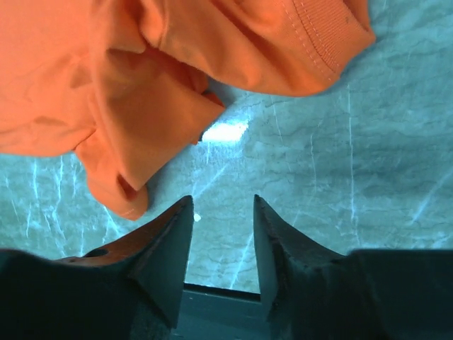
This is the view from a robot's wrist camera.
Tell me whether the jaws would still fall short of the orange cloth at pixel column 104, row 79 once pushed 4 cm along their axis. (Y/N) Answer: N
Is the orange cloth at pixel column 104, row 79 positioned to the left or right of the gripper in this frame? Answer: left
